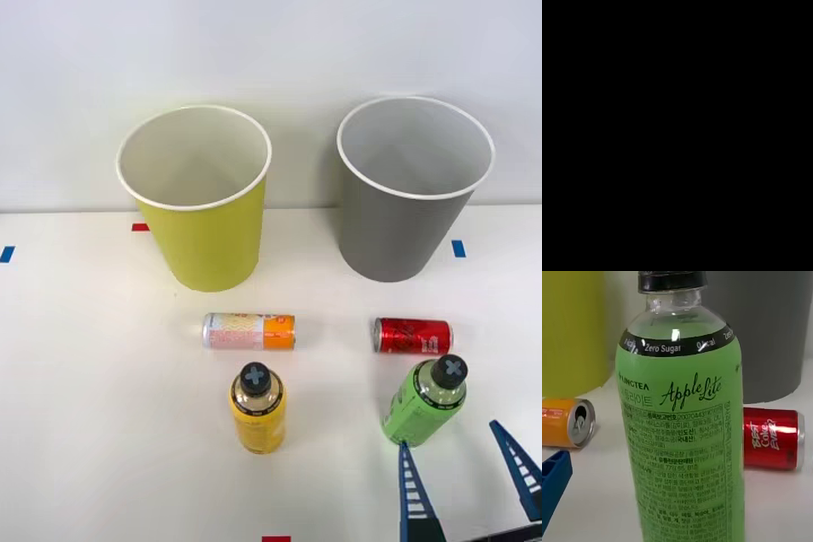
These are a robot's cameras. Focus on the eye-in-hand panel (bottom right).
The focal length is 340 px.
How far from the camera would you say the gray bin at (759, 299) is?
approximately 14.2 inches
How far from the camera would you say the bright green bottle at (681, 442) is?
approximately 6.0 inches
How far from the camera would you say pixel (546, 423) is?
approximately 14.2 inches
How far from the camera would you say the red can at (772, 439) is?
approximately 11.5 inches
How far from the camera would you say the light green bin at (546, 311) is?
approximately 16.5 inches
